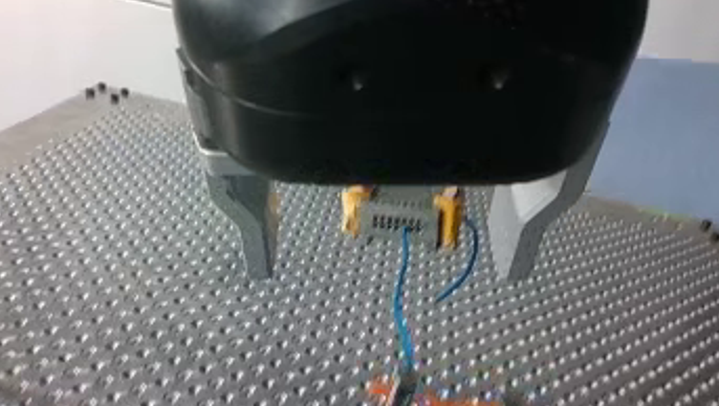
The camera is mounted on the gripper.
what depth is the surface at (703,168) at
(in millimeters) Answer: 1010 mm
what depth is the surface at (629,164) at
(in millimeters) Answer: 1052 mm
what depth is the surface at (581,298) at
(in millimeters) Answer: 576 mm
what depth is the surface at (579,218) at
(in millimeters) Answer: 745 mm
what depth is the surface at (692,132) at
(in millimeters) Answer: 1049 mm
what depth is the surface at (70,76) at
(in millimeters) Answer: 1325 mm
